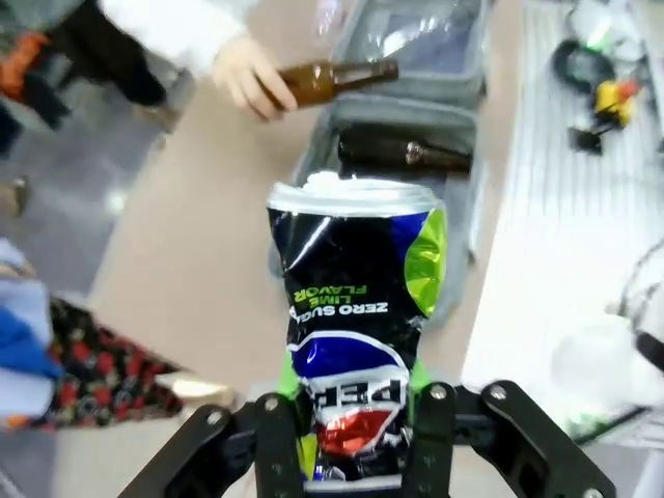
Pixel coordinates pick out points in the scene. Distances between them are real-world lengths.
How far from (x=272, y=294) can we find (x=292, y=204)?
0.43 meters

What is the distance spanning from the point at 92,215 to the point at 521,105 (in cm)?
206.8

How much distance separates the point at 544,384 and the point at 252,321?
18.05 inches

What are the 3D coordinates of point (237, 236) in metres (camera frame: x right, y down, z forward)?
(-0.144, -0.028, 0.556)

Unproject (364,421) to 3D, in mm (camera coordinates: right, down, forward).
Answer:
(10, 53, 111)

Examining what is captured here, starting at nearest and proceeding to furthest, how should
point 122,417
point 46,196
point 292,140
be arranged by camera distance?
point 292,140 → point 122,417 → point 46,196

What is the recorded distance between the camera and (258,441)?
8.8 cm

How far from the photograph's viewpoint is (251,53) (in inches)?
15.82

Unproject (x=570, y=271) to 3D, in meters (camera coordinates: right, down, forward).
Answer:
(0.406, 0.028, 0.554)

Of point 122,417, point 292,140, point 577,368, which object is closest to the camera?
point 577,368

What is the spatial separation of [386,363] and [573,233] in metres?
0.62

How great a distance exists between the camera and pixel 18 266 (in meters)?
0.55

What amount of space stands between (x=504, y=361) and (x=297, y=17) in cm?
78.2

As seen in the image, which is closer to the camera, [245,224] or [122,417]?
[245,224]

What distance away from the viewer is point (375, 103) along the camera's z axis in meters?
0.49

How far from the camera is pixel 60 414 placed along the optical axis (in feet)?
1.94

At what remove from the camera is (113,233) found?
1.72 meters

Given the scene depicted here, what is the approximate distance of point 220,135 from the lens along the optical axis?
62.8cm

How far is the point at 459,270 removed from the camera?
0.42 m

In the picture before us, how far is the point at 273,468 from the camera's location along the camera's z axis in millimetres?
79

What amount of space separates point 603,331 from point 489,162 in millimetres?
296

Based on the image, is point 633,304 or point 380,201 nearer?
point 380,201
